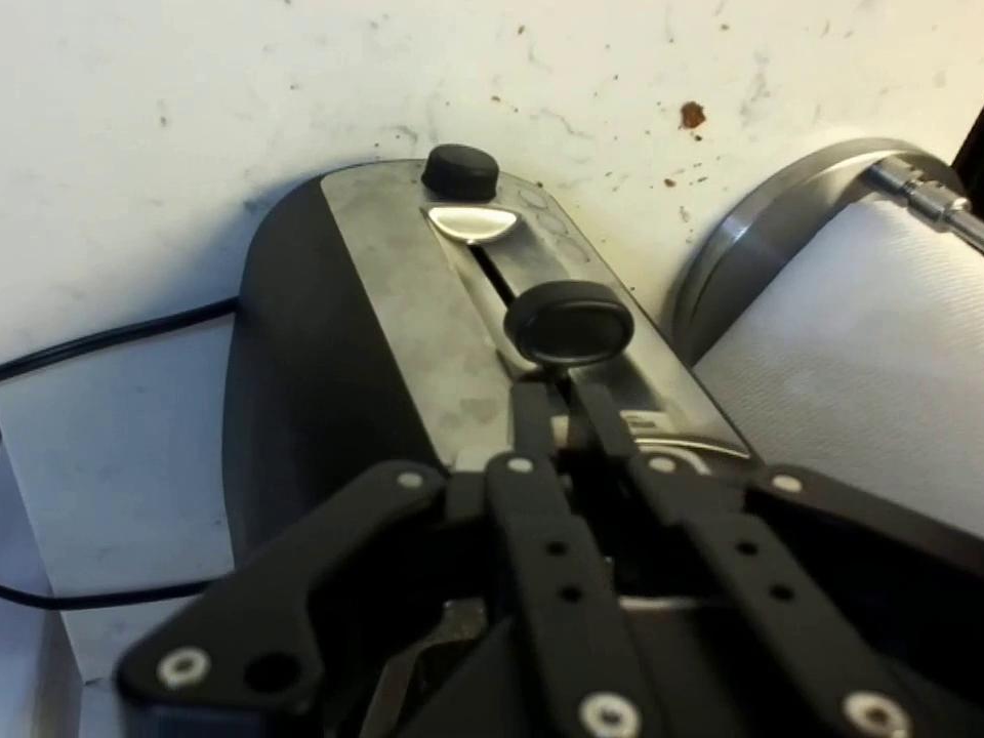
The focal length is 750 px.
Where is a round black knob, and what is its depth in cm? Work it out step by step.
Position in the image: (461, 170)
Edge pixels: (425, 167), (497, 179)
Apparent size = √((497 - 425)² + (179 - 167)²) = 73 px
Real size ≈ 2.7 cm
Depth = focal length · real size / apparent size = 750 · 2.7 / 73 = 27.7 cm
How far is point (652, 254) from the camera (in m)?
0.39
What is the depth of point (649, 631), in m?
0.09
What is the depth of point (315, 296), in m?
0.26
